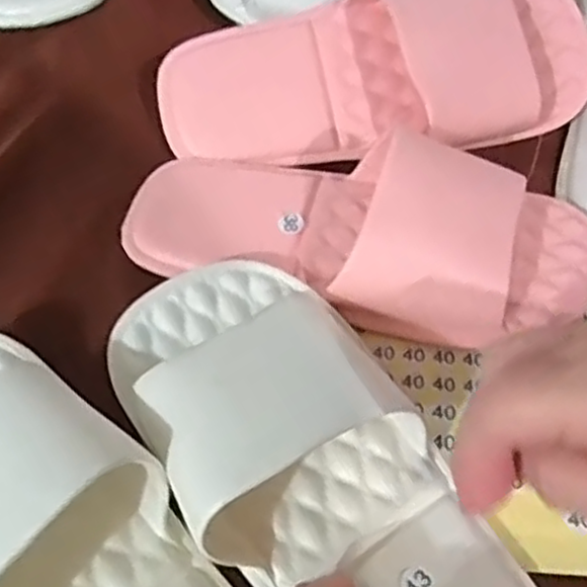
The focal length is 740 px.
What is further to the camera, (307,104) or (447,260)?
(307,104)

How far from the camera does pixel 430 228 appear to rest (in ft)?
1.044

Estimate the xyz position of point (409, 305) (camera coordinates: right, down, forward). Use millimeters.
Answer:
(52, 5, 329)

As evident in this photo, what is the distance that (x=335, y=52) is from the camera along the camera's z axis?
0.404 metres

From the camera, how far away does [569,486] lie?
0.743ft

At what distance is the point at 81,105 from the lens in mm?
431

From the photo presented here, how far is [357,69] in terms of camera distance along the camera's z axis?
0.404 m

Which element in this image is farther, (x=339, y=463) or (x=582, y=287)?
(x=582, y=287)

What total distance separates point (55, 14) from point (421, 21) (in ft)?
0.806

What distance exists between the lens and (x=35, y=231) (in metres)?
0.392

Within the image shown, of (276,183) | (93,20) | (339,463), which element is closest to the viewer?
(339,463)

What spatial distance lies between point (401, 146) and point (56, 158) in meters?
0.196

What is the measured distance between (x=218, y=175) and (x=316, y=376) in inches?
6.02

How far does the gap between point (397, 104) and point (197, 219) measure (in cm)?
12.9

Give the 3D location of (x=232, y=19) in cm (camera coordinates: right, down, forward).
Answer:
(-3.8, -17.3, 46.5)

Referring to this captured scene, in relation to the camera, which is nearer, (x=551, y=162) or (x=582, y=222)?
(x=582, y=222)

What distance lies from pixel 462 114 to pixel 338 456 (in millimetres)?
180

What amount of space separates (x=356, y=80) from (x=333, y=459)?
21.2 cm

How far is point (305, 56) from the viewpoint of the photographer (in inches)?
15.98

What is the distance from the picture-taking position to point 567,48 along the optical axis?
15.56 inches

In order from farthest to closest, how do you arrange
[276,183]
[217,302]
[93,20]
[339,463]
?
[93,20] > [276,183] > [217,302] > [339,463]

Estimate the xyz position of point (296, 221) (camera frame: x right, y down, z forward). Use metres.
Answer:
(0.002, -0.037, 0.374)

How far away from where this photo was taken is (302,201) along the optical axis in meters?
0.381
